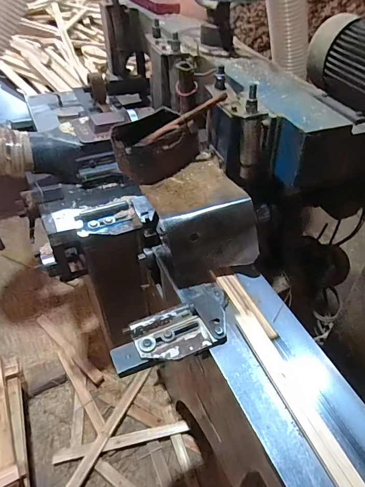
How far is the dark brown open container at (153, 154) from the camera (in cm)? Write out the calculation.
Edge pixels: (116, 162), (197, 129)
Physical span ~ 20.2 cm
Span in pixels = sqrt((197 - 116)**2 + (162 - 129)**2) = 87 px
Focal length ~ 360 px
Distance = focal length * physical span / span in pixels = 360 * 20.2 / 87 = 83.6 cm
